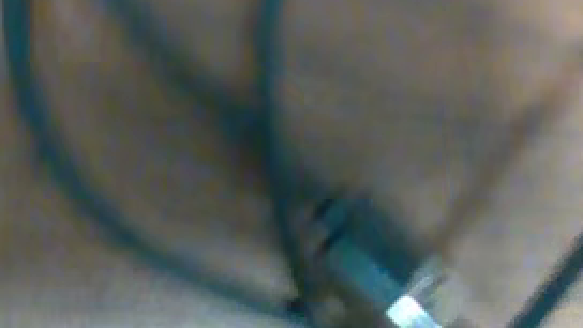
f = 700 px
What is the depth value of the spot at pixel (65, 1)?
0.123 metres
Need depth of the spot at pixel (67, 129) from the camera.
0.124 metres
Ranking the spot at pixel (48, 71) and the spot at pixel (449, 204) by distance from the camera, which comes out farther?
the spot at pixel (449, 204)
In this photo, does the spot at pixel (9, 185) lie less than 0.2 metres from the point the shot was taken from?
yes
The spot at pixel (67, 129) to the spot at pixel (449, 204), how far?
0.077 metres
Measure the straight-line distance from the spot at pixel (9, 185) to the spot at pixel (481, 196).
0.092 metres
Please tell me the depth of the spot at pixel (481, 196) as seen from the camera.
0.146 metres
